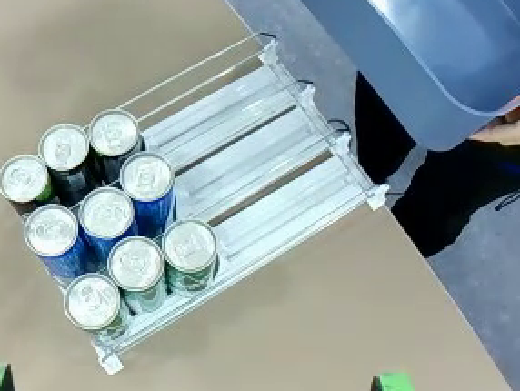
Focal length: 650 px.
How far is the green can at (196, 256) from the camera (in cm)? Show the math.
Physical size ~ 4.8 cm
Endpoints: (164, 256), (217, 256)
Apparent size = 217 - 164 = 53 px
Depth = focal length * physical size / apparent size = 650 * 4.8 / 53 = 58.9 cm
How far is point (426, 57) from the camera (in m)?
0.56
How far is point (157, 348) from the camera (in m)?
0.71
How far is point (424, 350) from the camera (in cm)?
69.8
